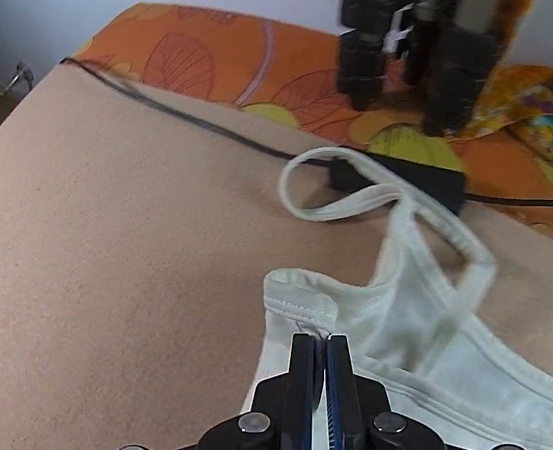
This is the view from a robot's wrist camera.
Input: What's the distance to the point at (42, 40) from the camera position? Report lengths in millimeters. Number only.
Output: 462
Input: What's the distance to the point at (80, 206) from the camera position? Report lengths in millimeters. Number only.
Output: 200
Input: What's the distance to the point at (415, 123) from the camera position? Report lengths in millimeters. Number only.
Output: 203
